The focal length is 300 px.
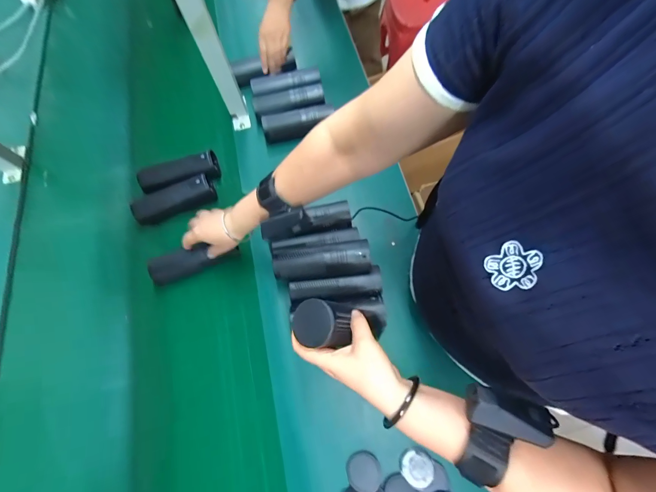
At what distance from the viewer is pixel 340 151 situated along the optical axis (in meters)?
0.368

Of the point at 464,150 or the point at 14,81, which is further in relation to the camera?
the point at 14,81

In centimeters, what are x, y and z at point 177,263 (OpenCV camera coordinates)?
(-28.3, 3.3, 57.0)

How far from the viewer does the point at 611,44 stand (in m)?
0.164

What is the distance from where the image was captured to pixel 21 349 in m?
0.556

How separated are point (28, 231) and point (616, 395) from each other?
939 millimetres

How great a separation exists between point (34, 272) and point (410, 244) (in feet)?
2.486

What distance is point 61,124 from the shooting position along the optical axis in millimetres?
834

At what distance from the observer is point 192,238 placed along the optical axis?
51.3cm

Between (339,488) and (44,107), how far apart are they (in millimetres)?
1154

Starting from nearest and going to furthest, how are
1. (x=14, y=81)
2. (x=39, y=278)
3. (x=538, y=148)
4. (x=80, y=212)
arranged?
(x=538, y=148)
(x=39, y=278)
(x=80, y=212)
(x=14, y=81)

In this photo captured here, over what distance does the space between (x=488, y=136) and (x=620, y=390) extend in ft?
0.579

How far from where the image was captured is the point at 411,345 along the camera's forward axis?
0.596 m

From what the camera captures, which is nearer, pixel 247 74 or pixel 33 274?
pixel 33 274

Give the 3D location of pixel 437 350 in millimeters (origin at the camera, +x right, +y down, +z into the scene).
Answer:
(211, 201, 586)

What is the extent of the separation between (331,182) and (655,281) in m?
0.313

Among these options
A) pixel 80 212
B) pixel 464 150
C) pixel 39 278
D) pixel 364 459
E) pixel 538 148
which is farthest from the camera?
pixel 80 212

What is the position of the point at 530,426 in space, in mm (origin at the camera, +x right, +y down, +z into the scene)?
(169, 150, 253)

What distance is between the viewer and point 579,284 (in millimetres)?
183

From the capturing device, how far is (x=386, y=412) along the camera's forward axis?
12.19 inches

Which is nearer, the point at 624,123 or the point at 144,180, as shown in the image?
the point at 624,123

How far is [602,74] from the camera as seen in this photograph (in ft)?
0.552

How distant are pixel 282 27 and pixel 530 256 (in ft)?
2.538
